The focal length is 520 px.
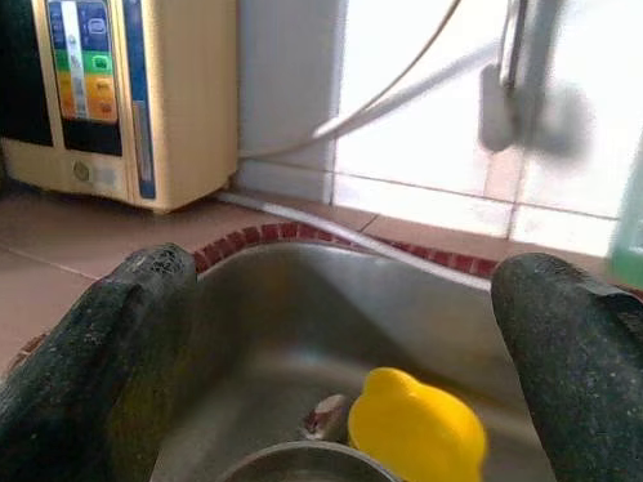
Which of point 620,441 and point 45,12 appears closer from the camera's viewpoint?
point 620,441

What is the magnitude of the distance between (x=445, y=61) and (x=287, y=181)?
21.1 centimetres

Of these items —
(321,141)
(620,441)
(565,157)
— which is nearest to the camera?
(620,441)

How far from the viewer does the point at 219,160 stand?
1.729 feet

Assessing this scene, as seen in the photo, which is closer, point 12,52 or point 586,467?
point 586,467

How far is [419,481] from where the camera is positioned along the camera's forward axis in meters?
0.379

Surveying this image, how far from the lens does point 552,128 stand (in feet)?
1.535

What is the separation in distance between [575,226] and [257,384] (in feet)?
1.101

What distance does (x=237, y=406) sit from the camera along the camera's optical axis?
0.472 m

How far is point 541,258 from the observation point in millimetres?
97

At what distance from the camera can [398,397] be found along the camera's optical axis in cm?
43.2

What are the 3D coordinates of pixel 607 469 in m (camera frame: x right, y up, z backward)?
(0.037, -0.030, -0.069)

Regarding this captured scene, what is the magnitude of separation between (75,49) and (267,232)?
23.5cm

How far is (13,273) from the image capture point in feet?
1.244

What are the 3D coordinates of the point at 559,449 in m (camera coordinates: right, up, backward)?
(0.036, -0.032, -0.080)

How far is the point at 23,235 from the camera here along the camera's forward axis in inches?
17.47

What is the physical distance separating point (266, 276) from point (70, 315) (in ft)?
1.396
